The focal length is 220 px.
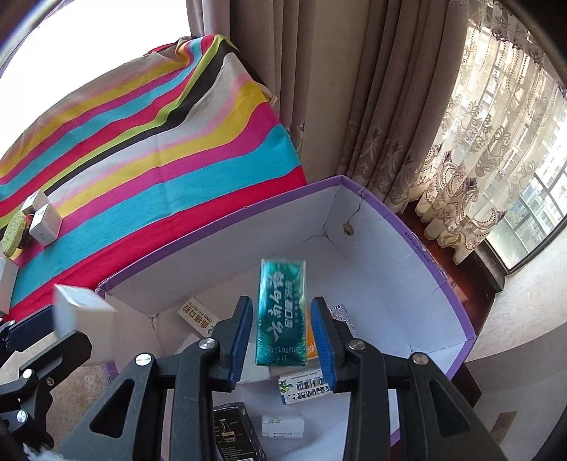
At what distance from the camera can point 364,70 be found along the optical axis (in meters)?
0.562

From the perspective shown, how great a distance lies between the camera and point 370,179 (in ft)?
2.860

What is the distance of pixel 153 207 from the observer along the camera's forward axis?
21.5cm

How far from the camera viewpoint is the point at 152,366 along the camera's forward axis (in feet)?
0.196

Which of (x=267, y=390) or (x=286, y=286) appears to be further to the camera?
(x=267, y=390)

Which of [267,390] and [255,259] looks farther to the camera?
[255,259]

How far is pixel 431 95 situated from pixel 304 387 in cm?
80.2

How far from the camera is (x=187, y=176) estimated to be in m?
0.243

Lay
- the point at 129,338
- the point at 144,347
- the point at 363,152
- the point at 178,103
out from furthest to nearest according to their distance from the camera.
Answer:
the point at 363,152 > the point at 178,103 > the point at 144,347 > the point at 129,338

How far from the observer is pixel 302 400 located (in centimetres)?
18.6

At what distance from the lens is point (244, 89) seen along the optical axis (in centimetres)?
24.9

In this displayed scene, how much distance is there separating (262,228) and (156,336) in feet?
0.635

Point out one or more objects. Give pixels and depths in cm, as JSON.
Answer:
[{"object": "teal packet", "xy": [282, 312], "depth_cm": 9.8}]

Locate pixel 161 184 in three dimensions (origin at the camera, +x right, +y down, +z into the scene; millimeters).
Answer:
(-146, -75, 236)

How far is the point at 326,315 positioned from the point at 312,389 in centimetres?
15.2

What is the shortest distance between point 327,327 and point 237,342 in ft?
0.128

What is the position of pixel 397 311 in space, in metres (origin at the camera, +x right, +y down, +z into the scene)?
(0.154, 0.087, 0.246)

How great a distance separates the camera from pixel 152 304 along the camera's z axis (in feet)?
0.736
